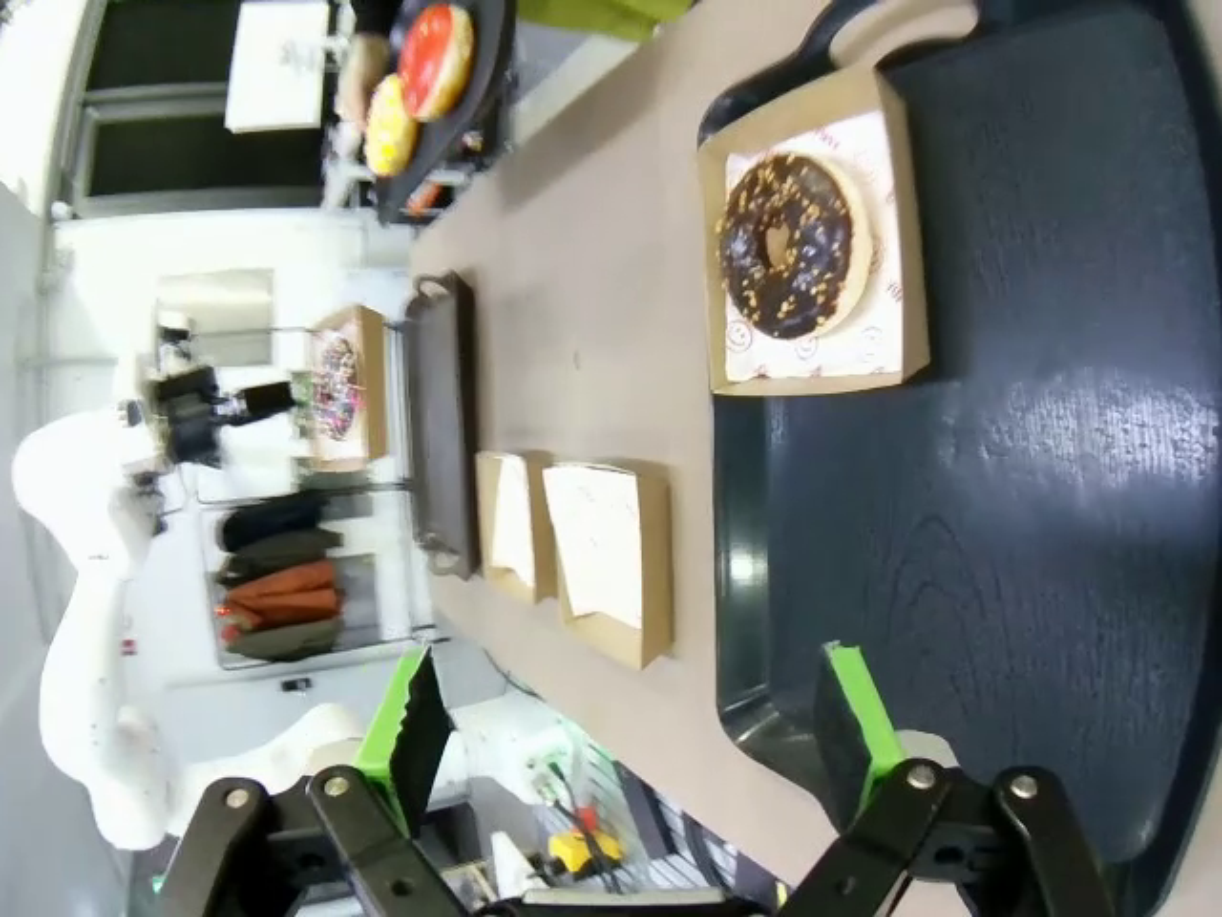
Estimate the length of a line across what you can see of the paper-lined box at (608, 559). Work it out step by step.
Physical span ≈ 15.2 cm
Endpoints: (605, 467), (613, 658)
Span in pixels = √((613 - 605)² + (658 - 467)²) = 191 px
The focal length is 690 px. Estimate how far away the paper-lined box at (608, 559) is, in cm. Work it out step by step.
Distance = focal length · physical span / span in pixels = 690 · 15.2 / 191 = 54.9 cm
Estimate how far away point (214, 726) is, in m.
3.606
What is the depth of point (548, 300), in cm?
63.0
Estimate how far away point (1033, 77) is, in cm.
21.5
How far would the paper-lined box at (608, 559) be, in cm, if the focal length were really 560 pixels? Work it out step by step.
Distance = focal length · physical span / span in pixels = 560 · 15.2 / 191 = 44.6 cm
